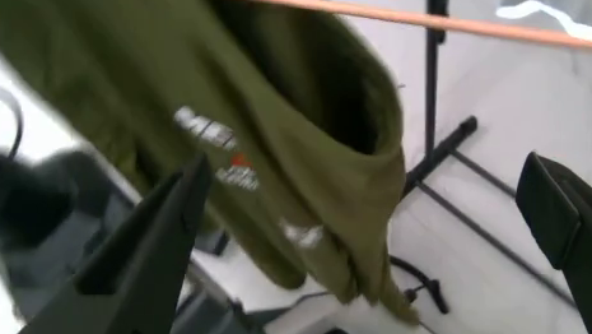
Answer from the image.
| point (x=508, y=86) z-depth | 48.7 inches |
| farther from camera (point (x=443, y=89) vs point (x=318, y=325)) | point (x=443, y=89) |
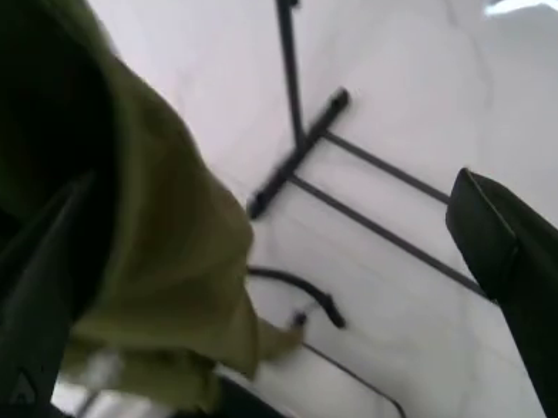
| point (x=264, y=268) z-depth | 40.1 inches |
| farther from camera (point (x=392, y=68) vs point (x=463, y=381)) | point (x=392, y=68) |
